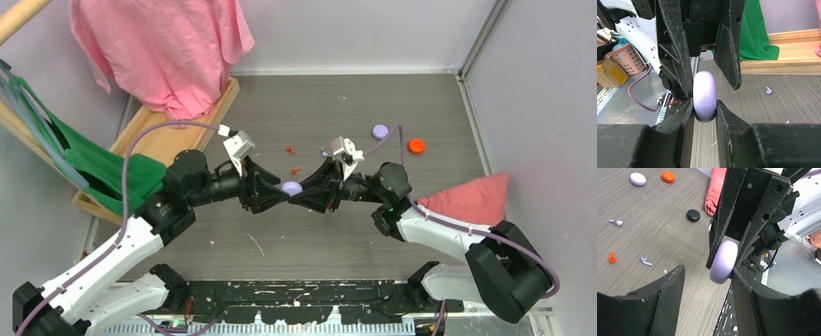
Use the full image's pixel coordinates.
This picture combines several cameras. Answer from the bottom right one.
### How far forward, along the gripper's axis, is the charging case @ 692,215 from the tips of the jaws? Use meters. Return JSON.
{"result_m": 0.325}

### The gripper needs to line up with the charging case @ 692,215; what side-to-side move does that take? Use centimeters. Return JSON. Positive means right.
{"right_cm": -5.5}

